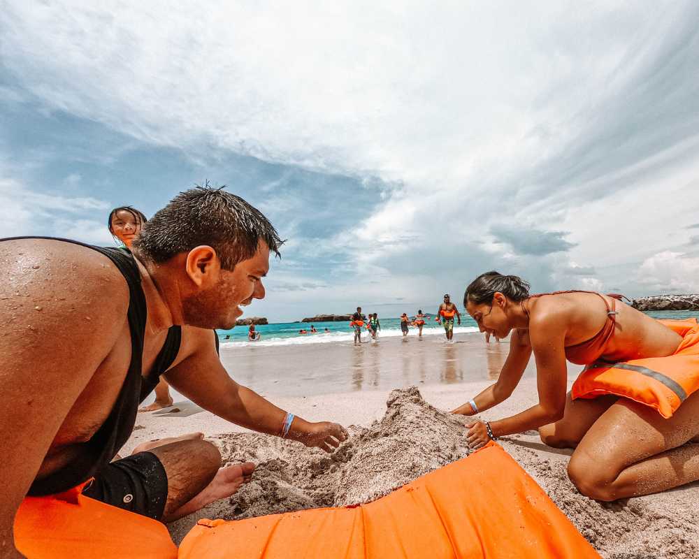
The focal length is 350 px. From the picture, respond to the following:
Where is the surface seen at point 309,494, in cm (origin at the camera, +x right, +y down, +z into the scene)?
(-24, 130, 212)

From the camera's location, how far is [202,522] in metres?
1.24

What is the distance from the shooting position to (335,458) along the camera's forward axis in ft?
8.23

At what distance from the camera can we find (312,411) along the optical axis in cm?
416

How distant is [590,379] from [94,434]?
10.1 ft

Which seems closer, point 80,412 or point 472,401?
point 80,412

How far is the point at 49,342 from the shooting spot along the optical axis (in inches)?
35.9

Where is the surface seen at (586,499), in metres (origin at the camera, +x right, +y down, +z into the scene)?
(1.36, 1.26, 2.01)

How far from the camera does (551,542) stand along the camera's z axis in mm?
1068

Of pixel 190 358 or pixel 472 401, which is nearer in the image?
pixel 190 358

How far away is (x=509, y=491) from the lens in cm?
119

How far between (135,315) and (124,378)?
234mm

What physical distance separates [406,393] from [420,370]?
419 cm

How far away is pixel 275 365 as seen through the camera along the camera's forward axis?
8.65m

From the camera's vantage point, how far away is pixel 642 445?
210 centimetres

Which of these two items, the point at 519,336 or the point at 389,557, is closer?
the point at 389,557

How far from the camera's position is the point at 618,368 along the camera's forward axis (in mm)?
2490

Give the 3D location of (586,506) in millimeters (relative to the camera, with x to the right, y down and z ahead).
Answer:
(1311, 1257, 1936)

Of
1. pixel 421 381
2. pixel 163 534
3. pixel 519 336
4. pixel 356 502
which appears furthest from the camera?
pixel 421 381

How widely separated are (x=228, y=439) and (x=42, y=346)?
262 cm

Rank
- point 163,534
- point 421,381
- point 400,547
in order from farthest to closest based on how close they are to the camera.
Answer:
point 421,381 > point 163,534 > point 400,547

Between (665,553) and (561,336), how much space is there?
4.13 ft

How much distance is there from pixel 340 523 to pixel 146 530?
720mm
